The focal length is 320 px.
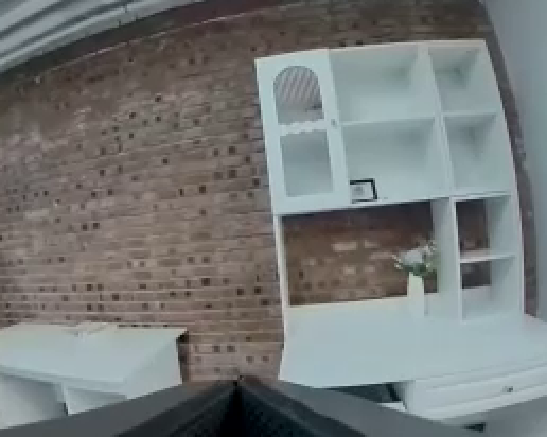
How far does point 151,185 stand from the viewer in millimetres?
1580

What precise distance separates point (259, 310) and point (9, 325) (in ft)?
5.511

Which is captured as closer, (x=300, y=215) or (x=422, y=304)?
(x=422, y=304)

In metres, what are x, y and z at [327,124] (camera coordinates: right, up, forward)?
(0.209, 0.360, 1.195)

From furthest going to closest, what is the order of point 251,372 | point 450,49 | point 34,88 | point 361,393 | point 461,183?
1. point 34,88
2. point 251,372
3. point 461,183
4. point 450,49
5. point 361,393

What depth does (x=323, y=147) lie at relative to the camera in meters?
1.216

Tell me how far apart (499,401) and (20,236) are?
2461mm

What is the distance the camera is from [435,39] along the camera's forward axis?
146.9cm

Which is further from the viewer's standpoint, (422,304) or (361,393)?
(422,304)

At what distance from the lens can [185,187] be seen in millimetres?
1566

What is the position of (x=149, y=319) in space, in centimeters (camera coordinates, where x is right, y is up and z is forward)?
(-64.8, -53.6, 156.8)

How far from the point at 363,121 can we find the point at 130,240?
50.02 inches

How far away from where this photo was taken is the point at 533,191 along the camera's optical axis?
55.50 inches

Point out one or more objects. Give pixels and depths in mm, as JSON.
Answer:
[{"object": "white desk", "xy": [418, 344], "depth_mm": 1033}]

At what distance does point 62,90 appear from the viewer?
163.7cm

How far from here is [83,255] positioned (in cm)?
160.6

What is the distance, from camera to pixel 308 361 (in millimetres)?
1011

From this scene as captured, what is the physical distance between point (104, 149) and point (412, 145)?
158.2cm
